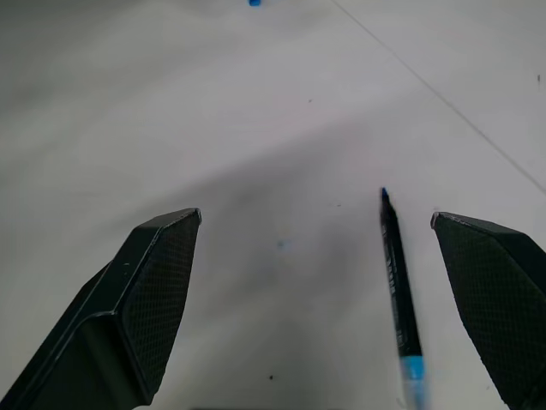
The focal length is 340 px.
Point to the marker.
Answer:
(399, 282)

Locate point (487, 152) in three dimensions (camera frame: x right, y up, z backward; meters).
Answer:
(0.180, 0.044, -0.283)

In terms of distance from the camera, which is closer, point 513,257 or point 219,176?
point 513,257

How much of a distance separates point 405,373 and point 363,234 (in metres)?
0.082

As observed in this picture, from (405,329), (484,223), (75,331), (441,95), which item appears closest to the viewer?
(75,331)

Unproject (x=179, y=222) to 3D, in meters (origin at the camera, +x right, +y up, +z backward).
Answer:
(-0.024, -0.005, -0.087)

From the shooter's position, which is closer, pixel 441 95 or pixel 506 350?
pixel 506 350

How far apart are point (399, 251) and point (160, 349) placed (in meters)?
0.173

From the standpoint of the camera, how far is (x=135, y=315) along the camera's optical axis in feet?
0.205

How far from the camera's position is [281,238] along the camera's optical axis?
20.6 centimetres

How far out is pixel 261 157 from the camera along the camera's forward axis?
238mm

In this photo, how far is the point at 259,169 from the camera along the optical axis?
232 millimetres

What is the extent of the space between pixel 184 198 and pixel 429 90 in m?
0.248

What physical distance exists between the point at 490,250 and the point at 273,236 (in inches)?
5.46

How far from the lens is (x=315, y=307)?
186 millimetres

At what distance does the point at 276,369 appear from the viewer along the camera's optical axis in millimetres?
163

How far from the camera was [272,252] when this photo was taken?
0.649ft

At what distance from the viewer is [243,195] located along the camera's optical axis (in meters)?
0.218
